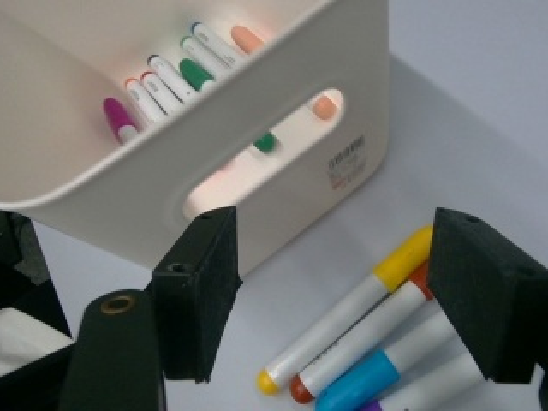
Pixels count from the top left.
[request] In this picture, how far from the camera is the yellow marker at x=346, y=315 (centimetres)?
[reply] Approximately 20.6 cm.
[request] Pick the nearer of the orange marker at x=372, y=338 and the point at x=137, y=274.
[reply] The orange marker at x=372, y=338.
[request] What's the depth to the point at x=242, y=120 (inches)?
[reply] Approximately 5.3 in.
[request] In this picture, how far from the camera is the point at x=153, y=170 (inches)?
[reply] Approximately 5.1 in.
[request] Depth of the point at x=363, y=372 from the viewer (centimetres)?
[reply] Approximately 19.1 cm.
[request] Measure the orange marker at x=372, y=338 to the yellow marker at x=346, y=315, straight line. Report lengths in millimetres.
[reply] Approximately 18 mm.
